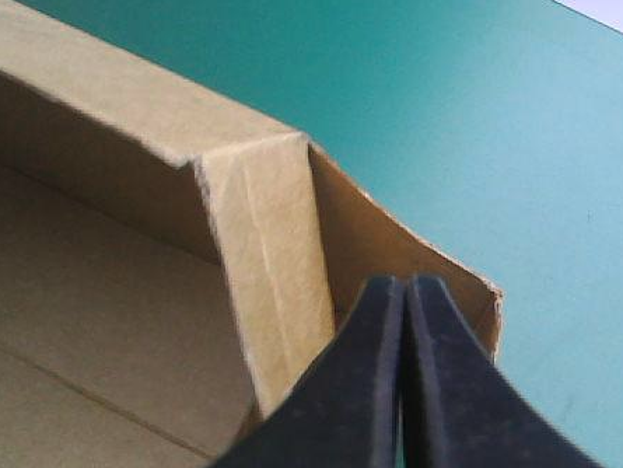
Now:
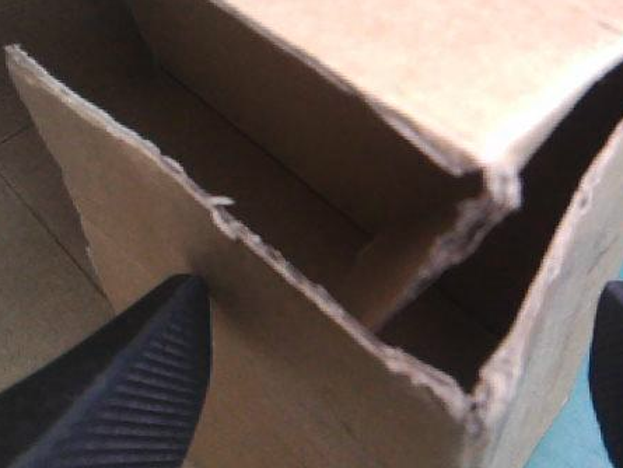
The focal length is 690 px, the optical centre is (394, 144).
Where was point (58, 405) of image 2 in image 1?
on the gripper
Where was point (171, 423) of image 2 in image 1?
on the gripper
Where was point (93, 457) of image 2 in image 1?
on the gripper
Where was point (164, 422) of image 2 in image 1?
on the gripper
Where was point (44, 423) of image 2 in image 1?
on the gripper
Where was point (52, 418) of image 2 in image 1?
on the gripper
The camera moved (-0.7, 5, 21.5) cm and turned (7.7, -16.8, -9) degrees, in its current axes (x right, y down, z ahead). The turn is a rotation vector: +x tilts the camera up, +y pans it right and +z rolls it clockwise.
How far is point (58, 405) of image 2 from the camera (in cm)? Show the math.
Same point in image 1: it moves with the camera, so can't triangulate
Estimated depth ≈ 7.8 cm
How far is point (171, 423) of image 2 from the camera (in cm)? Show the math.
Same point in image 1: it moves with the camera, so can't triangulate
Estimated depth ≈ 10.4 cm
